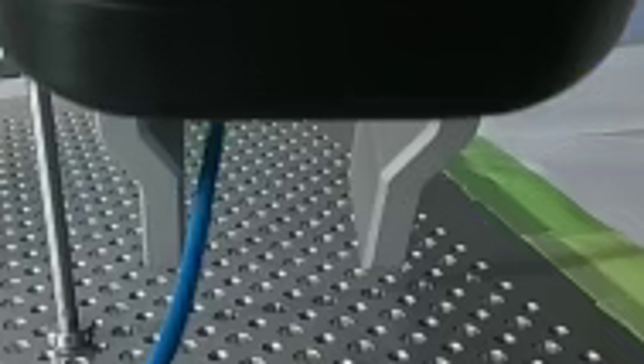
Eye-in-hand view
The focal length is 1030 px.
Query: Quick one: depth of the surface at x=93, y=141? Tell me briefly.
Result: Around 24.6 inches.
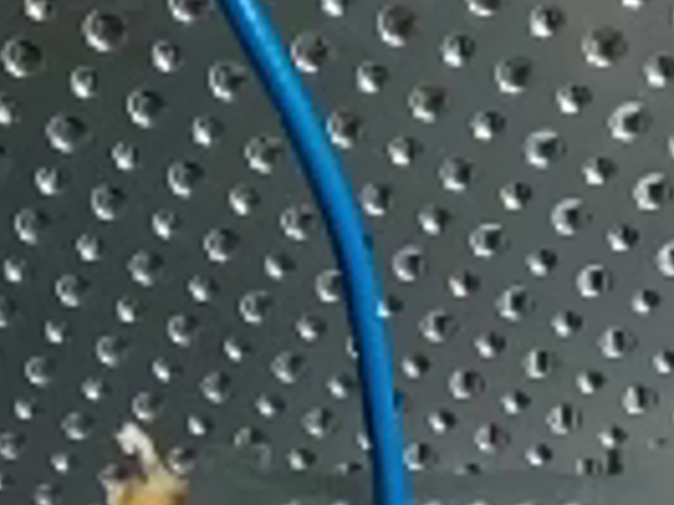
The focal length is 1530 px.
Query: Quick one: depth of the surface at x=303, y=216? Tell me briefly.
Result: Around 14.1 inches.
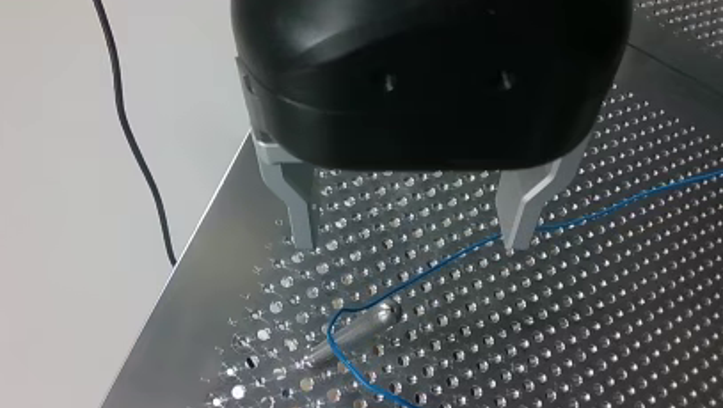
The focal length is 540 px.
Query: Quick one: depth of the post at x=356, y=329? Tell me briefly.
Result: Around 10.5 inches.
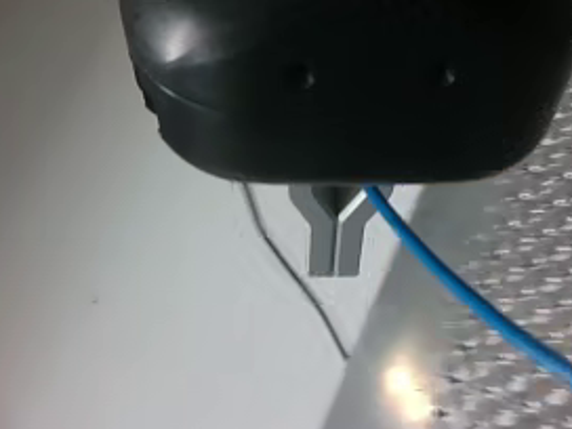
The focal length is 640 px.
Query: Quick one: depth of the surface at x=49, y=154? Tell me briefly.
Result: Around 67.5 inches.
